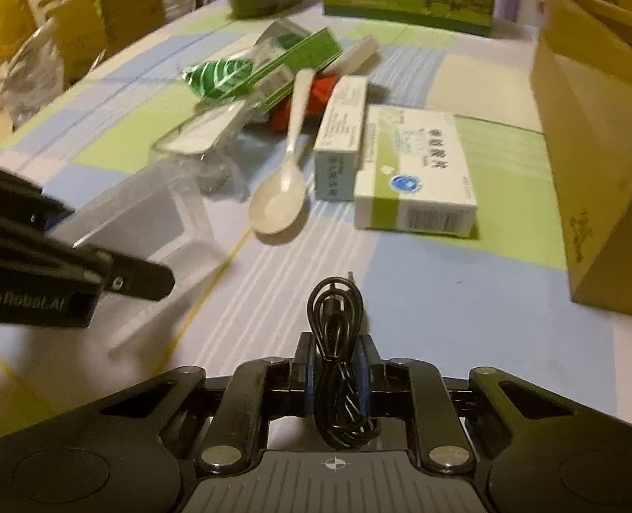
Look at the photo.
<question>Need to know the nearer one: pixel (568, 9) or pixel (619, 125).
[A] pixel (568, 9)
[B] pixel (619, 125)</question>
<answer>B</answer>
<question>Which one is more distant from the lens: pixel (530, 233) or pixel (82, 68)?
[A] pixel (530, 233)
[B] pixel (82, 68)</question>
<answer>B</answer>
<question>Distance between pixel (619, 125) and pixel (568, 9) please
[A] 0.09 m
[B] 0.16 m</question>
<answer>B</answer>
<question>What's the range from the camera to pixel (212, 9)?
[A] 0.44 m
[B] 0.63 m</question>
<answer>B</answer>
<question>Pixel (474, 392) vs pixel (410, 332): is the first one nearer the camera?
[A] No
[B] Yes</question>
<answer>B</answer>
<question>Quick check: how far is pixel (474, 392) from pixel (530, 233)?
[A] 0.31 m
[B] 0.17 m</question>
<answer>B</answer>
